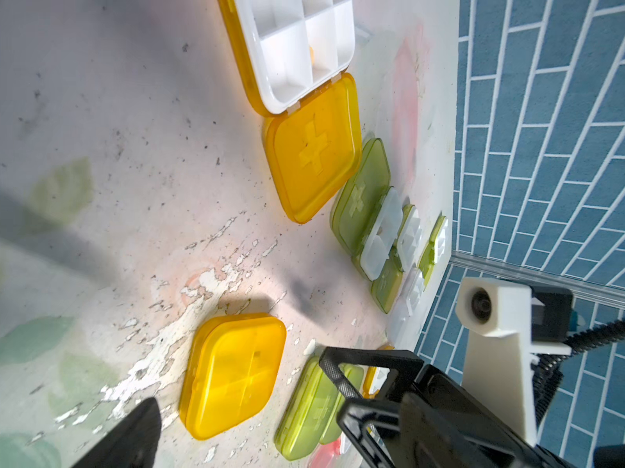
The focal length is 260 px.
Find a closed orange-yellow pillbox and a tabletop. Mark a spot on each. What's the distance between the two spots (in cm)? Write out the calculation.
Closed orange-yellow pillbox: pixel (234, 374), depth ~ 16.8 cm
Tabletop: pixel (83, 133), depth ~ 9.7 cm
Gap across the image ~ 12.3 cm
Depth gap = 16.8 - 9.7 = 7.1 cm
Total distance = sqrt(gap across the image**2 + depth gap**2) = sqrt(12.3**2 + 7.1**2) = 14.2 cm
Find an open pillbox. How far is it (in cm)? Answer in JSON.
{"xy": [294, 81], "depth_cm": 15.1}
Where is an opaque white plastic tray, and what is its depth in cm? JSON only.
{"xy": [303, 44], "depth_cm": 14.1}
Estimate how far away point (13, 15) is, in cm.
7.9
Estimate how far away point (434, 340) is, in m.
0.806
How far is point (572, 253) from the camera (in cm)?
63.7
